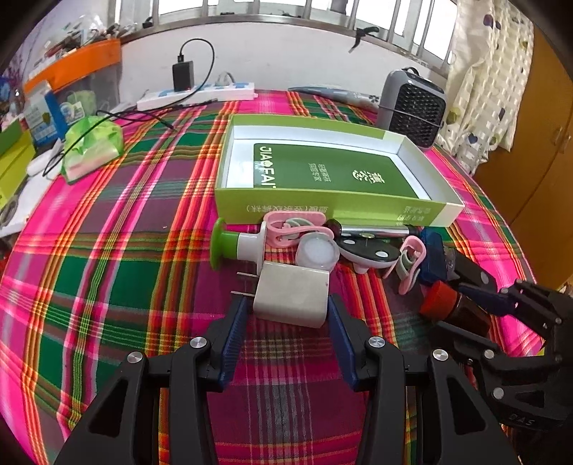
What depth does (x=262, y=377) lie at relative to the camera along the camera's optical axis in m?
0.10

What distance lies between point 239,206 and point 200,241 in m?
0.04

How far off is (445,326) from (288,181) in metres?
0.18

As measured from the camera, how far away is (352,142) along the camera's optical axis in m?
0.26

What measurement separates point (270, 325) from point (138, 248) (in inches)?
4.48

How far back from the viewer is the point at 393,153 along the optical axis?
0.28m

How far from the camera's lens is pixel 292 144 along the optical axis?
9.78 inches

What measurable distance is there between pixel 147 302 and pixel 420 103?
1.320 feet

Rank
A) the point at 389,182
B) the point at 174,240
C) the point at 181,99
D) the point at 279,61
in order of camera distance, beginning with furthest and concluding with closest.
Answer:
the point at 279,61
the point at 181,99
the point at 389,182
the point at 174,240

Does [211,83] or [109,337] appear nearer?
[109,337]

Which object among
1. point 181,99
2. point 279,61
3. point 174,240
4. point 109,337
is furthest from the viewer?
point 279,61

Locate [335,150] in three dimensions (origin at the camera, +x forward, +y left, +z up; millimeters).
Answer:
(253, -62, 116)

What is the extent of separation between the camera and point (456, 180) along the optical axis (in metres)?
0.28

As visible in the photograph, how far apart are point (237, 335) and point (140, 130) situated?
1.151ft

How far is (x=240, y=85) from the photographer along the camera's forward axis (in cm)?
36.4

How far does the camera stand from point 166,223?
6.24 inches

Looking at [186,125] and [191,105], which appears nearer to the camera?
[186,125]

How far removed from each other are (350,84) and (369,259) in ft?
2.18

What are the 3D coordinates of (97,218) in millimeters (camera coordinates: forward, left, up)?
(153, 179, 24)

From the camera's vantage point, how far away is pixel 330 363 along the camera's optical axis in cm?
11.1

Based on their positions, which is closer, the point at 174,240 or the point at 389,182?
the point at 174,240

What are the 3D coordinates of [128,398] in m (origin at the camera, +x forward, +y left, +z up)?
(0.042, 0.048, -0.048)

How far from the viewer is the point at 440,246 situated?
0.16 metres
